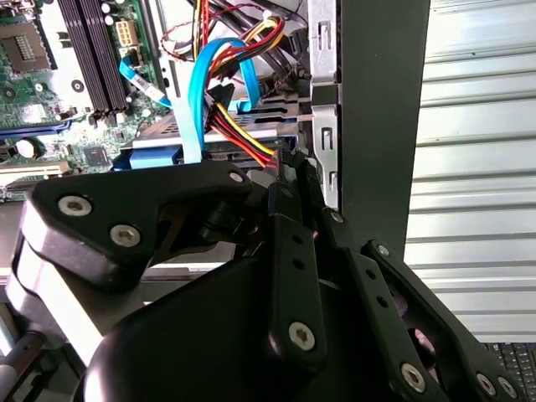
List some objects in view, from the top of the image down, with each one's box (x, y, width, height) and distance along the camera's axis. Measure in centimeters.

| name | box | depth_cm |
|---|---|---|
| black RAM module | [59, 0, 69, 117] | 29.9 |
| green motherboard | [0, 0, 167, 203] | 33.4 |

